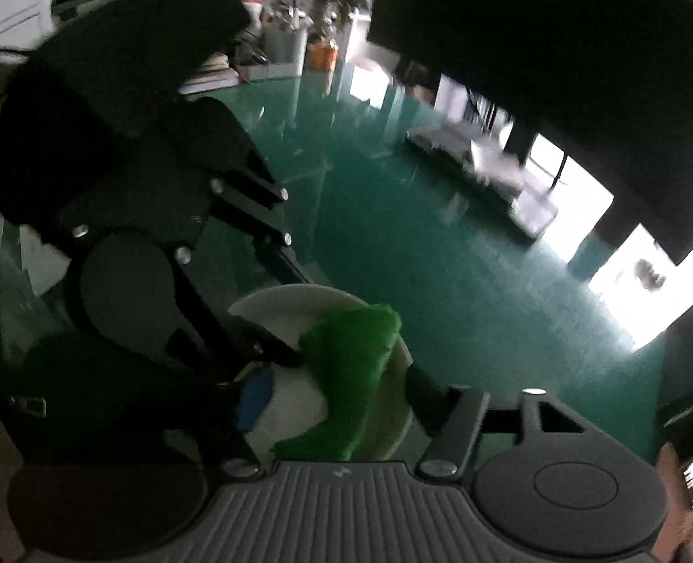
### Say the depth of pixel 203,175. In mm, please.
The camera is 136 mm from pixel 203,175.

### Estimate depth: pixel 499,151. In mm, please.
Roughly 455 mm.

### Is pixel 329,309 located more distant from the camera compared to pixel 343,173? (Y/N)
N

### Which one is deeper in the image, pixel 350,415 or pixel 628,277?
Looks like pixel 628,277.

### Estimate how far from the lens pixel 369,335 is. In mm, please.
It's 152 mm away.

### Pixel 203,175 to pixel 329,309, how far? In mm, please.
About 102 mm apart.

